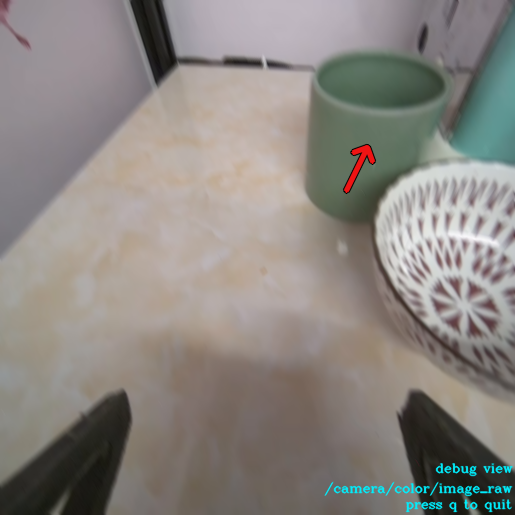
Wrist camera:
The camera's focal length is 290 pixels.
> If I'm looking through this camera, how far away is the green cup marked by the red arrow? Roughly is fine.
around 16 centimetres
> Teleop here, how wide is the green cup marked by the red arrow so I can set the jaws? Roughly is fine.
around 7 centimetres
